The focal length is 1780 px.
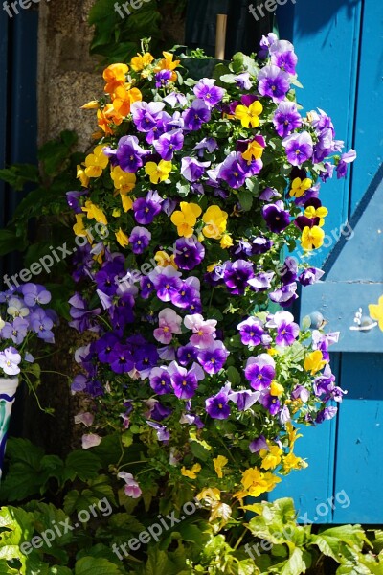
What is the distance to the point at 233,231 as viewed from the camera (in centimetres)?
466

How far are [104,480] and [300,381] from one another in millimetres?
938

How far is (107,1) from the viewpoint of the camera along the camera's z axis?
5496 mm

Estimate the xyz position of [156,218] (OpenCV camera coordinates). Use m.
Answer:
(-0.09, -0.18, 4.62)

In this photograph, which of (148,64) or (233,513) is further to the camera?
(233,513)

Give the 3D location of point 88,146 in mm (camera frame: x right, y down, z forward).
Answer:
(-333, -457, 5773)

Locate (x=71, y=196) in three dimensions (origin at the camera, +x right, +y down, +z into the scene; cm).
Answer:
(-33, -25, 487)

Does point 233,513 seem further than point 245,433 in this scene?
Yes

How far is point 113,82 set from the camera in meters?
4.65

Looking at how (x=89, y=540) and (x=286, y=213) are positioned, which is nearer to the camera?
(x=286, y=213)

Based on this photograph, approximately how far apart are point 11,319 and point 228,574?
0.99m

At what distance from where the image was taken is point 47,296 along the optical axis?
521 centimetres

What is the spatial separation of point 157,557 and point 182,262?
1.08 meters

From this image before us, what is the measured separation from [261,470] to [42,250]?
1.18m

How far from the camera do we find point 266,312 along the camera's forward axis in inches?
189

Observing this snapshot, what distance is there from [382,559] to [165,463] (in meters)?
1.02

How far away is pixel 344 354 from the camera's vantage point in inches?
215

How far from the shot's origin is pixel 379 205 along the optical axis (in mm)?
5414

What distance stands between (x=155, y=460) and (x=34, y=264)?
995 mm

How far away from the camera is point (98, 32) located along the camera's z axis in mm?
5559

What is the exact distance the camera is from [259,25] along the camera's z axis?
5152 millimetres
